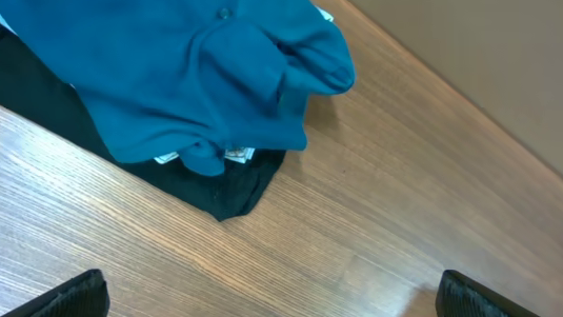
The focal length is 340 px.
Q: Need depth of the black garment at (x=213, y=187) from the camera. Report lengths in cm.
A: 32.8 centimeters or so.
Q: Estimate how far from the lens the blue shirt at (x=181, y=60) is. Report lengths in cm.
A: 25.2 centimeters, roughly.
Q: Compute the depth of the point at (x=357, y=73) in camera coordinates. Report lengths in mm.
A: Roughly 446 millimeters.
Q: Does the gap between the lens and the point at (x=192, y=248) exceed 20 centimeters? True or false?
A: True.
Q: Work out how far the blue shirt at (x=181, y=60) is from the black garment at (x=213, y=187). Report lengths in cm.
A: Somewhere around 12.6 centimeters.
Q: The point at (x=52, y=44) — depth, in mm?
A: About 237 millimeters.
